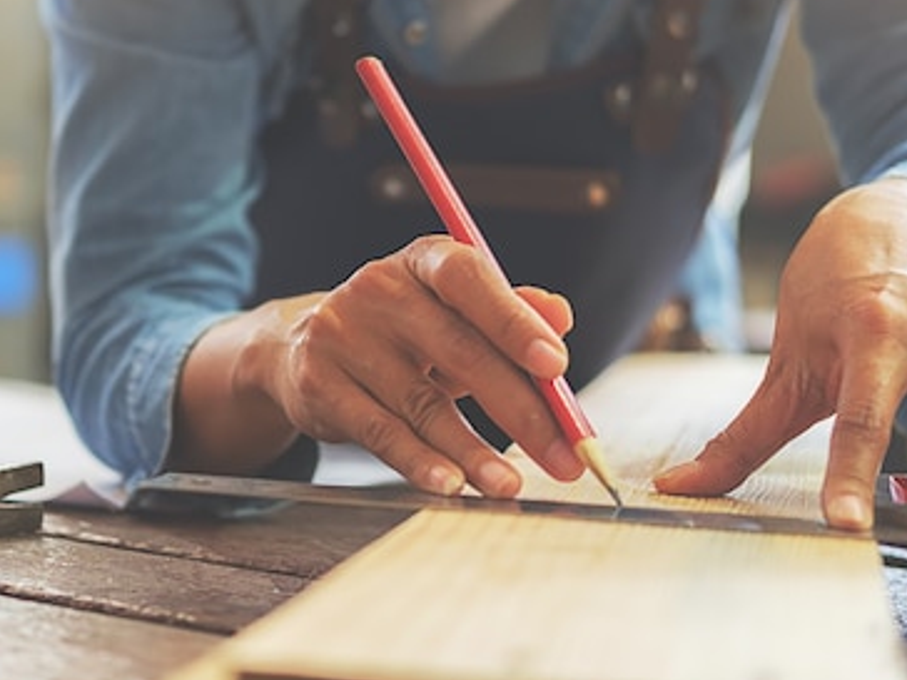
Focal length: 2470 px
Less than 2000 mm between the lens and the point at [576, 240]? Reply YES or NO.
YES

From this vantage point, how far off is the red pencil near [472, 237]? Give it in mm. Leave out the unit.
833

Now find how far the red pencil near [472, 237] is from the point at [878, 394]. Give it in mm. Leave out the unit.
146

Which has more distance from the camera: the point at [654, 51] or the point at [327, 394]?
point at [654, 51]

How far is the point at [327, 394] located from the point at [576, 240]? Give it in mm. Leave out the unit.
337

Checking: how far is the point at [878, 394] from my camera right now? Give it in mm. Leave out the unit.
777

